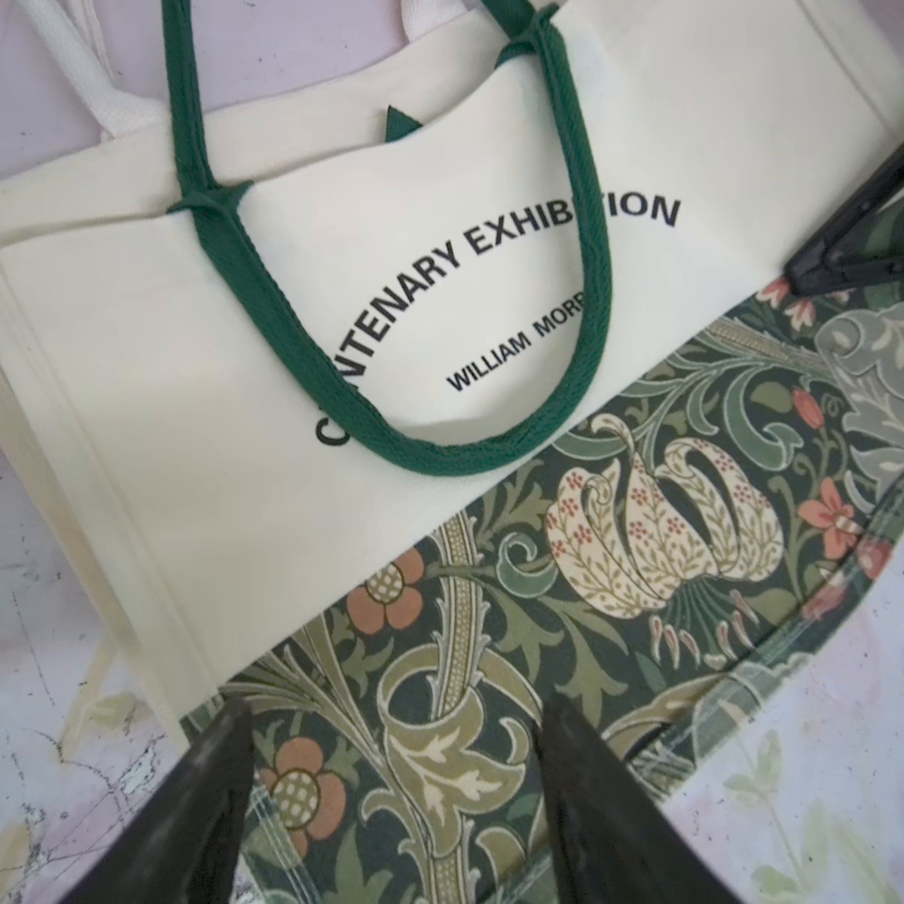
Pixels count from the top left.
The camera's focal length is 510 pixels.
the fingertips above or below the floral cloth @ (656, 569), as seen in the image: Below
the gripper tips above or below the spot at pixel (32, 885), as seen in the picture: Above
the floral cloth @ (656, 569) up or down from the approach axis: Down
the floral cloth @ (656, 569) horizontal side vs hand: Right
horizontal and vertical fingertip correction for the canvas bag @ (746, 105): 201 millimetres to the right / 117 millimetres up
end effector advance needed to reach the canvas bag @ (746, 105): 279 millimetres
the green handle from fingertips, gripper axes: 78 millimetres to the left / 76 millimetres up / 174 millimetres forward
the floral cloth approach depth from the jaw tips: 125 millimetres
